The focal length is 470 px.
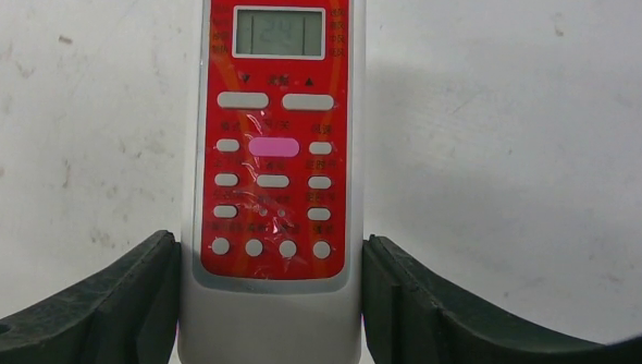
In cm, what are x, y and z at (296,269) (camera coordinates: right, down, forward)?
(-0.7, 2.5, 13.4)

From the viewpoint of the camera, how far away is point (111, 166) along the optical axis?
30.8 centimetres

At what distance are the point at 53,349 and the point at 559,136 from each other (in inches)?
9.75

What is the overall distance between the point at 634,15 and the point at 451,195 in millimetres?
121

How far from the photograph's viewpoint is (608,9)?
24.2 cm

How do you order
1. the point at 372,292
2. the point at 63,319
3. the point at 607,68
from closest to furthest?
the point at 63,319
the point at 372,292
the point at 607,68

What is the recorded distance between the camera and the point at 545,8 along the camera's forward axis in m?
0.248

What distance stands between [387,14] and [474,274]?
14.8 cm

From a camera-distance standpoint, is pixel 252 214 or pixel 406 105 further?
pixel 406 105

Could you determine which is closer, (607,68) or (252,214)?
(252,214)

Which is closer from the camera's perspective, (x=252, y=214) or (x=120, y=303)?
(x=120, y=303)

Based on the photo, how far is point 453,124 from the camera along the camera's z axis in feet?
0.849

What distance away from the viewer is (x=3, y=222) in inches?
13.04

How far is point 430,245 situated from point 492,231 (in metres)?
0.032

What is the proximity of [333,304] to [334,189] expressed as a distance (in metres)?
0.033

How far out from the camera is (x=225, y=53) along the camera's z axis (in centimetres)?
13.7

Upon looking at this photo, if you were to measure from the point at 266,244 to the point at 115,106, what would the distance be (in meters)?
0.223

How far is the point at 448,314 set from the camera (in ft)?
0.279

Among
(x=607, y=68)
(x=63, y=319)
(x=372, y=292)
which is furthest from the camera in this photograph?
(x=607, y=68)

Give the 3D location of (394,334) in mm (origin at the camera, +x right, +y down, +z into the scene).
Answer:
(16, 33, 105)

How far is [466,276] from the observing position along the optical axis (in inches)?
10.18

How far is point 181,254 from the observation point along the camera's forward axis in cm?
13.4

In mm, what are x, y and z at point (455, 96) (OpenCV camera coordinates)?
(71, -45, 258)
